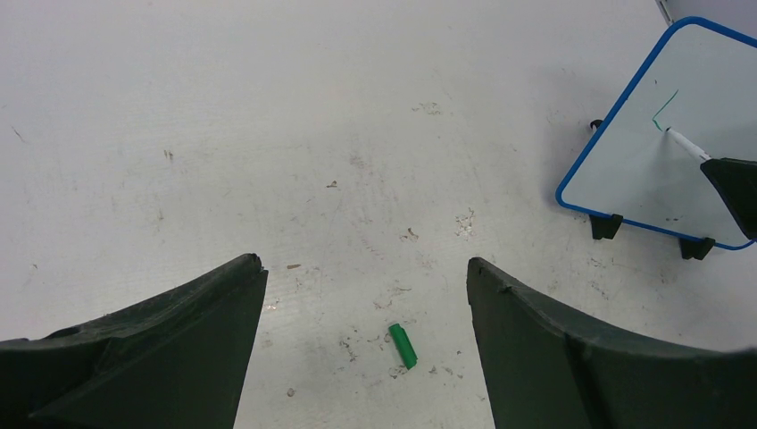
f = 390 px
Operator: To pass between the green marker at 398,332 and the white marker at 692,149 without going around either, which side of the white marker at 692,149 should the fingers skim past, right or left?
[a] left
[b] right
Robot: [a]
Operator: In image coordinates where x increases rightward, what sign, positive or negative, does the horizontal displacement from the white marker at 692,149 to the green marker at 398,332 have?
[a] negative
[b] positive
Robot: [a]
